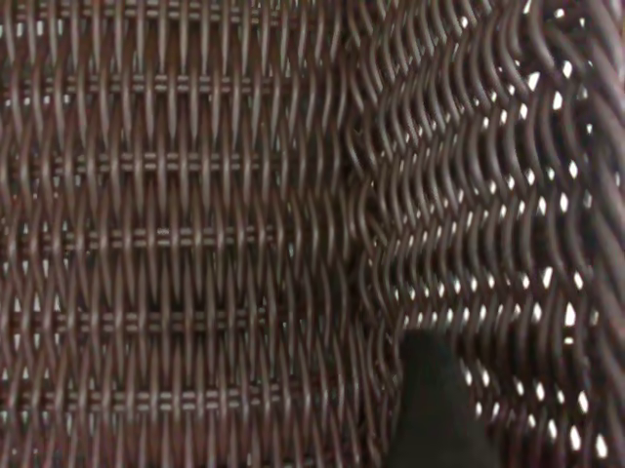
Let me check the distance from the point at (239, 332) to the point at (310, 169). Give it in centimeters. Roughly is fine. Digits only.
6
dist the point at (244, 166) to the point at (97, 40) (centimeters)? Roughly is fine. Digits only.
6
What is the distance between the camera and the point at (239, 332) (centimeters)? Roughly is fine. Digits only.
19
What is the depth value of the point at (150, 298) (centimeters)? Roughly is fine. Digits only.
19
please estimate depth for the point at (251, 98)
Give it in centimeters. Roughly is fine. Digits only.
20
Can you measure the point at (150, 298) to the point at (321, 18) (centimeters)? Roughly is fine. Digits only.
11
